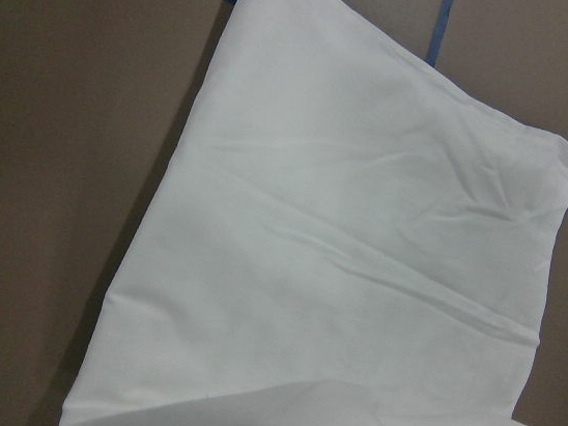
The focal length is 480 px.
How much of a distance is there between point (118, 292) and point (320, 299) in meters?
0.135

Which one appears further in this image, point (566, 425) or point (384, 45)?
point (566, 425)

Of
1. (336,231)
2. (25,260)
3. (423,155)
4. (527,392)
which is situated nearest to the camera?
(25,260)

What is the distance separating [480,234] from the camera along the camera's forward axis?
39.0cm

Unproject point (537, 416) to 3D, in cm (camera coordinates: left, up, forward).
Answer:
(-22.1, -17.7, 41.7)

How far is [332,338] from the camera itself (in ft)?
1.118

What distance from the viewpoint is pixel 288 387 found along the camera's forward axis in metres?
0.311

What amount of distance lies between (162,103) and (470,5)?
0.264 m

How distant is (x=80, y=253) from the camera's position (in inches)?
11.10

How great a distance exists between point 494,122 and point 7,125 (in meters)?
0.351

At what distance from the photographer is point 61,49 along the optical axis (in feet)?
0.915

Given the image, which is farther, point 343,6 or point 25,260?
point 343,6

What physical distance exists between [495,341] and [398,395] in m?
0.101

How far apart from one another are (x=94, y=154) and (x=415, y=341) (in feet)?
0.857

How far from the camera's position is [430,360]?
369mm

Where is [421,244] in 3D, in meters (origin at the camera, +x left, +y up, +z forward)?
(-0.106, -0.024, 0.370)

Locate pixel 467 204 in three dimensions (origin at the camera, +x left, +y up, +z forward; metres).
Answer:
(-0.148, 0.007, 0.386)

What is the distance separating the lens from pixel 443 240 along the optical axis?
1.240 feet

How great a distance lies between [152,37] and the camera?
0.979ft

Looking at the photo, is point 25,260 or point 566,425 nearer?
point 25,260

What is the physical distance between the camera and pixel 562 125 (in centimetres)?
43.0

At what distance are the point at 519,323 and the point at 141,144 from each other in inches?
13.17

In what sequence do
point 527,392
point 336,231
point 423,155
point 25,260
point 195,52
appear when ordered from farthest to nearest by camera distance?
point 527,392 > point 423,155 > point 336,231 > point 195,52 > point 25,260
